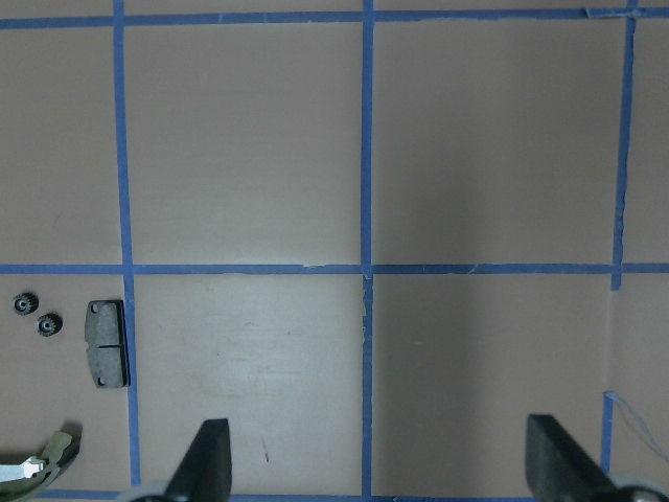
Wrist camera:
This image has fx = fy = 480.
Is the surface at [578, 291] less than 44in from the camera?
Yes
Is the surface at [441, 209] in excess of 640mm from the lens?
No
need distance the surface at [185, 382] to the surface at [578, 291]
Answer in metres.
The distance is about 0.401m.
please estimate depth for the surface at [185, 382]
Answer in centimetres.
It's about 49.4cm away.
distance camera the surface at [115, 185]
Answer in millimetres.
Somewhere near 478mm.
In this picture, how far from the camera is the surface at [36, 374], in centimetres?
Maybe 49.8cm.
